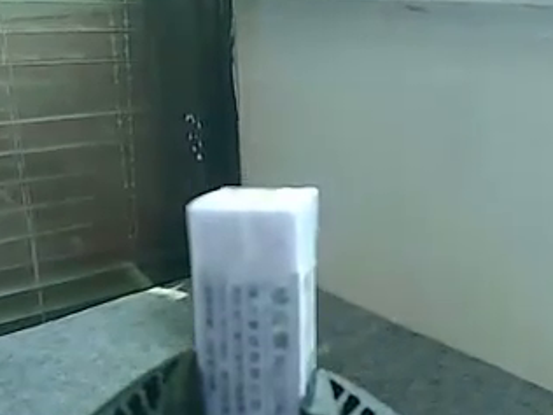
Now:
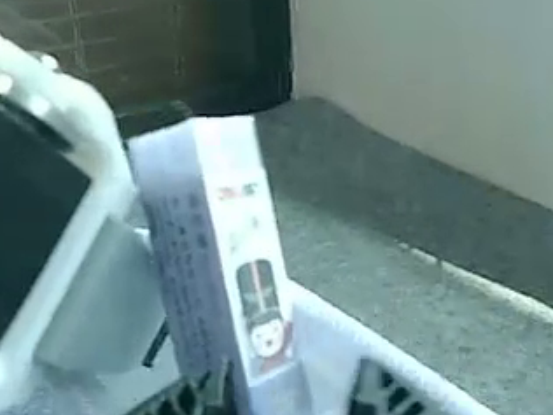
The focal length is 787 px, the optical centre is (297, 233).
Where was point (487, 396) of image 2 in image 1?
out of view
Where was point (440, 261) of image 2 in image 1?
out of view
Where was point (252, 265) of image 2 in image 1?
moved
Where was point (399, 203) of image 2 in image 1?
[351, 365]
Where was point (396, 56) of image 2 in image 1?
[345, 217]
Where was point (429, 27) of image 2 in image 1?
[376, 189]
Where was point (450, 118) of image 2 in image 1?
[401, 277]
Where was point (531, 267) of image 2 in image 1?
out of view
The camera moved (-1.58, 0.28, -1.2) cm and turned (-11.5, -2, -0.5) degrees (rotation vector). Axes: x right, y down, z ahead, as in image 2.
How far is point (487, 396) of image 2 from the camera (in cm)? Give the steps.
Same point in image 1: out of view, so can't triangulate
Estimated depth ≈ 37.7 cm
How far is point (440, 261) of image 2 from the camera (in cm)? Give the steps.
Same point in image 1: out of view, so can't triangulate
Estimated depth ≈ 47.4 cm
